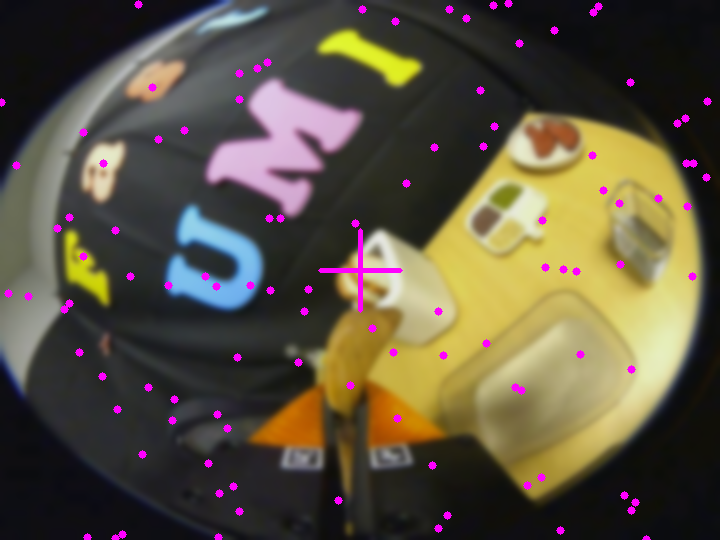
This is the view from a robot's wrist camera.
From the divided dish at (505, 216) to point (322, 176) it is 43.8 cm.
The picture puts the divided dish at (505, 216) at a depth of 41.6 cm.
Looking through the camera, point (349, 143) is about 52.9 cm away.
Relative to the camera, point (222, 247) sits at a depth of 58.6 cm.
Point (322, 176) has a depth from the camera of 55.9 cm.
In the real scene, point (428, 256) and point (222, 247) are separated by 56.0 cm, point to point.
